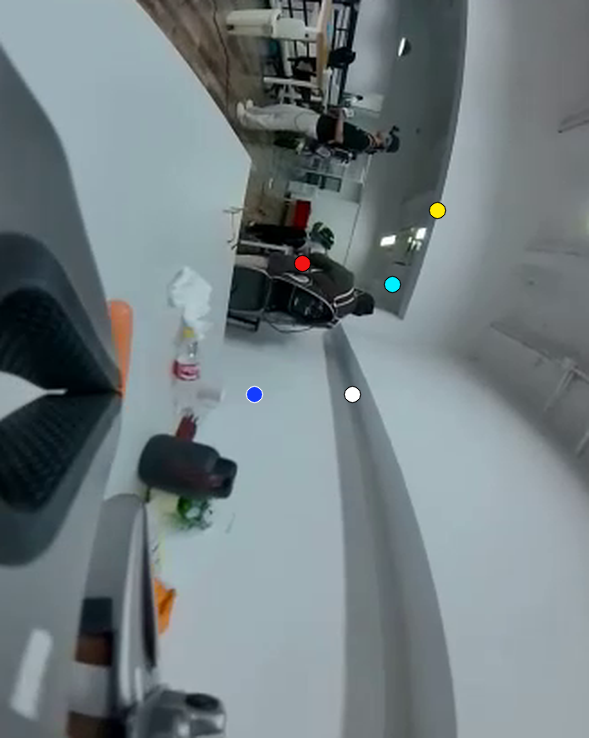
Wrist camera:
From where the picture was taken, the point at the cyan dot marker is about 4.47 metres away.
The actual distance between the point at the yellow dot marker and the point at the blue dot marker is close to 2.42 metres.
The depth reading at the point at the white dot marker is 1.62 metres.
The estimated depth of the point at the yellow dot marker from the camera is 2.27 metres.
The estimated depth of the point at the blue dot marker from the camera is 1.35 metres.
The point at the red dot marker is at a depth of 1.68 metres.
